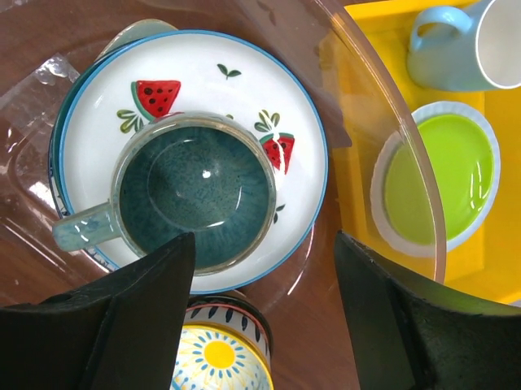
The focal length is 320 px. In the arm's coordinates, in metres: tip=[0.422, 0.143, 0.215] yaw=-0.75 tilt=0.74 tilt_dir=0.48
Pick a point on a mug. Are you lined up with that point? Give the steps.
Mug: pixel (469, 53)
Spot straight below the gripper: (224, 197)
Offset right in the picture ≈ 0.210 m
Offset up in the picture ≈ 0.119 m
Picture right, in the arm's axes = (cos(yaw), sin(yaw)) = (cos(-0.75), sin(-0.75)) = (0.732, -0.682)
Picture up, in the arm's axes = (-sin(yaw), cos(yaw)) = (0.682, 0.732)
Move = offset right × picture right + offset up × picture up = 0.210 × (0.732, -0.682) + 0.119 × (0.682, 0.732) = (0.235, -0.056) m
Goal = tip + move = (0.422, 0.143) + (0.235, -0.056) = (0.657, 0.087) m
Distance to move = √(0.235² + (-0.056)²) = 0.242 m
Lined up (within 0.02 m)? 0.242 ≥ 0.02, so no
